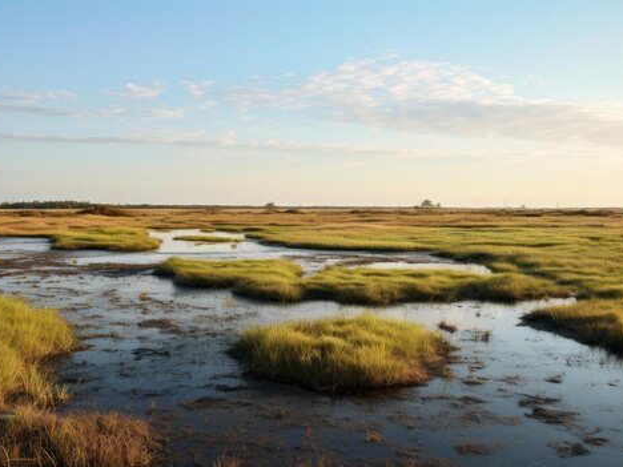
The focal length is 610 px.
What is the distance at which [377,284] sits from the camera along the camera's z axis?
28587mm

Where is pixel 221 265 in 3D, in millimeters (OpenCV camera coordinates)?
(-5404, 1924, 36215)

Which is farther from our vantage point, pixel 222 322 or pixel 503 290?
pixel 503 290

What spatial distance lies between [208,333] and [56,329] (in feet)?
14.9

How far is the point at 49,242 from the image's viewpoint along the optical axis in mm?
59942

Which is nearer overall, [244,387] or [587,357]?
[244,387]

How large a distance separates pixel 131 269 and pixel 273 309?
16232mm

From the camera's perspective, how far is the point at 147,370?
1499cm

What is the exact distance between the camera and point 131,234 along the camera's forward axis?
219ft

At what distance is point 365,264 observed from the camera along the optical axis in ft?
135

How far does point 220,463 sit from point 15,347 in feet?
27.3

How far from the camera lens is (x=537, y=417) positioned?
12550 mm

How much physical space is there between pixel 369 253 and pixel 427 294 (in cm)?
2342

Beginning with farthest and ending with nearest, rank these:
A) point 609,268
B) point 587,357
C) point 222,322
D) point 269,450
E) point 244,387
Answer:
point 609,268, point 222,322, point 587,357, point 244,387, point 269,450

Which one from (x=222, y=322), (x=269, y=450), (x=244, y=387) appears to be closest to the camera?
(x=269, y=450)

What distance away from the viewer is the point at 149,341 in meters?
18.1

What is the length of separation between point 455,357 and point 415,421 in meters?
5.41

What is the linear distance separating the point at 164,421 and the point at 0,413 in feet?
10.2

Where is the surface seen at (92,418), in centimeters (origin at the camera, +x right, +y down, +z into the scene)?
(-396, 335, 1082)

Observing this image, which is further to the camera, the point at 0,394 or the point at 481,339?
the point at 481,339

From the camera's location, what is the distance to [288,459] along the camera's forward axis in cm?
1014

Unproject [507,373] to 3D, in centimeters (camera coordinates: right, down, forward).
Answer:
(503, 359, 1571)

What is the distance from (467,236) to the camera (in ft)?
220
